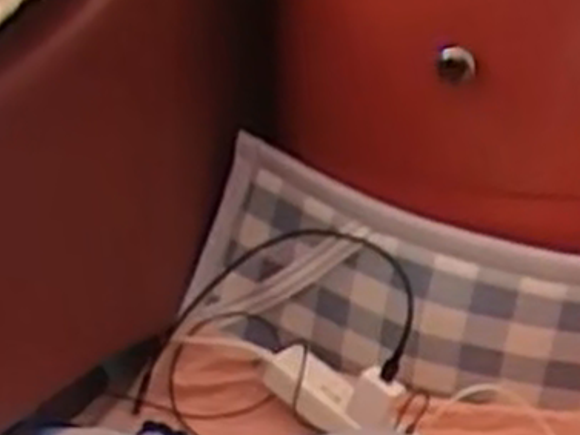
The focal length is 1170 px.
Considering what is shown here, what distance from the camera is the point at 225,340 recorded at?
47.49 inches

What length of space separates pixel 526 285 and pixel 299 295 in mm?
247

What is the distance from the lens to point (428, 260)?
109.3 centimetres

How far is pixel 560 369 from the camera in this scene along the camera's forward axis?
3.637ft

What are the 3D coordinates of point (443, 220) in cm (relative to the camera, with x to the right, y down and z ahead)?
(14.4, 0.3, 111.2)

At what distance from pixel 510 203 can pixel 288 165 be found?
23.9 cm

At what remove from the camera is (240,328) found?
125.4cm

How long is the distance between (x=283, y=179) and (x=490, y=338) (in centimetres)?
26.2

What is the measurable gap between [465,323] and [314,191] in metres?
0.197

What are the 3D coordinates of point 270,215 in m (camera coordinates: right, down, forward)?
(-0.021, -0.001, 1.218)

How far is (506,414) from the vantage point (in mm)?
1120

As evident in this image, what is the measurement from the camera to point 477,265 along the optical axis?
1.078 m

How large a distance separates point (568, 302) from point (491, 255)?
0.080 meters

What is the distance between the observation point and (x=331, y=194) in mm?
1142

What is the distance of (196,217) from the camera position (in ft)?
4.835

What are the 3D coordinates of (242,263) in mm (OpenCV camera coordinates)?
(-49, 48, 1209)

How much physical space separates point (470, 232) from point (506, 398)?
6.72 inches

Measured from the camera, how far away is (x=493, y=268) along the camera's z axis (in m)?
1.072
